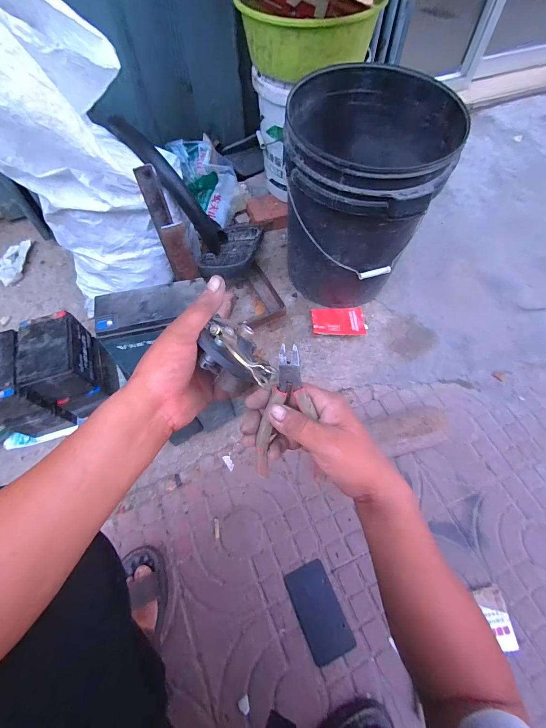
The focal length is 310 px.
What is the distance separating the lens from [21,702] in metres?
0.275

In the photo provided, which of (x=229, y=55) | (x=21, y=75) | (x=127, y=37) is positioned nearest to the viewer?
(x=21, y=75)

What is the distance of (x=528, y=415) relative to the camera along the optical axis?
0.830 metres

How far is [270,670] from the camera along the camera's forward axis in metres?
0.588

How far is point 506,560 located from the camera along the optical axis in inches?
26.46

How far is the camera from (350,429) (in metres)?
0.288

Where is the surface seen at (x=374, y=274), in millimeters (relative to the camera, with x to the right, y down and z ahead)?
(248, -216, 766)

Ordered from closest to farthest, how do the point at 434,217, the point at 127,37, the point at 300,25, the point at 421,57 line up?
the point at 300,25, the point at 127,37, the point at 434,217, the point at 421,57

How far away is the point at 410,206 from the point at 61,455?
2.066 ft

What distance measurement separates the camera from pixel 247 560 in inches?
26.27

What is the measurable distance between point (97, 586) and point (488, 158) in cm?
163.6

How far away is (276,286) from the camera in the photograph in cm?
95.4

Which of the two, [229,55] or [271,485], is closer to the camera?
[271,485]

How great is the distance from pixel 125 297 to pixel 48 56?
0.351m

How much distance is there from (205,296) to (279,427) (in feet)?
0.468

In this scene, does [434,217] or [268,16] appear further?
[434,217]

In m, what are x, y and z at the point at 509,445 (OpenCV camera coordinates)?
(0.597, 0.206, 0.784)

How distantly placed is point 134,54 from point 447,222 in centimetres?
107.0

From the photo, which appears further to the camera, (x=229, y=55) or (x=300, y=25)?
(x=229, y=55)

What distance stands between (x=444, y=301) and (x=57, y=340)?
3.302 ft

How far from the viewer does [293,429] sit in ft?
0.954

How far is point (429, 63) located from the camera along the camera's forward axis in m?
1.487

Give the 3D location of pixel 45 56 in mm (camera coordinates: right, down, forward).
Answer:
(-327, -442, 463)
